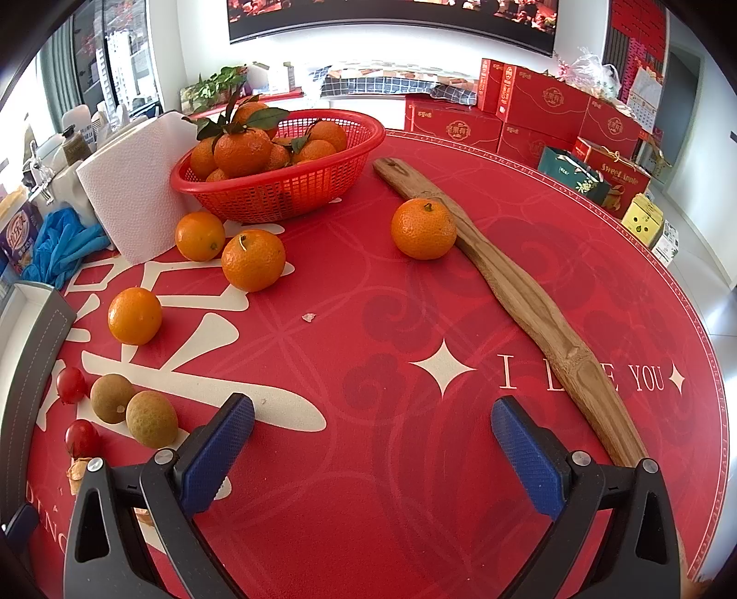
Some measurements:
Determine the physical width of the orange at (423, 227). Use mm. Roughly is fine. Reply in plain English.
I'd say 37 mm.
